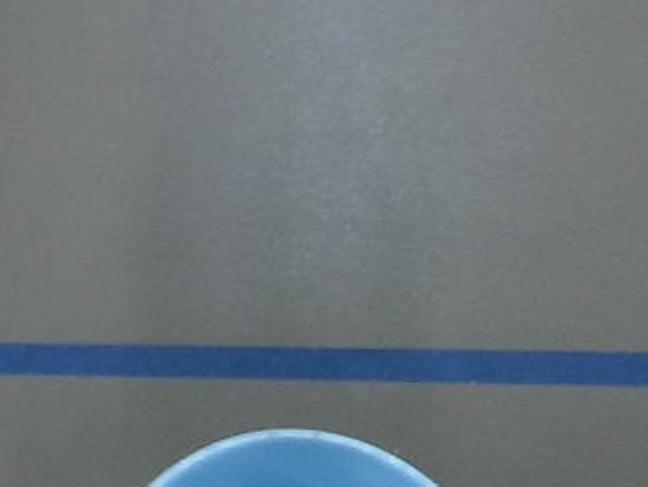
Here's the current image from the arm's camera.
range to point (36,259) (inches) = 11.3
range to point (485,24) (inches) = 12.8
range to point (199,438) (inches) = 10.4
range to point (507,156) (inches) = 11.9
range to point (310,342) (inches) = 10.9
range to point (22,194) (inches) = 11.7
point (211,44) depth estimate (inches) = 12.6
